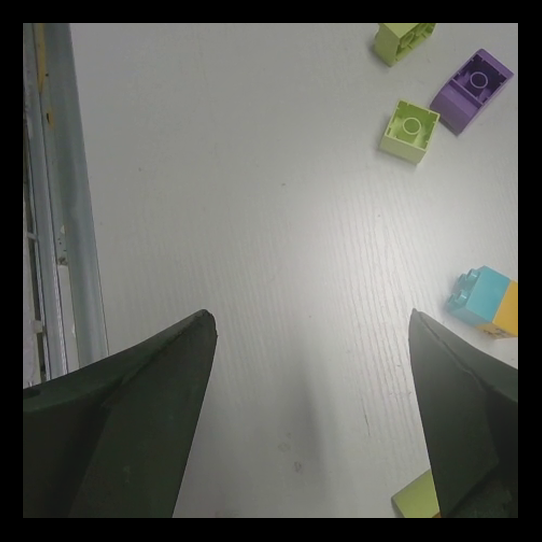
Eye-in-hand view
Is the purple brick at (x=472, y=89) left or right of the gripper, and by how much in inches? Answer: 4.3 to the right
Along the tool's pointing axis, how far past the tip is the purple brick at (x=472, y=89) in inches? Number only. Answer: 8.5
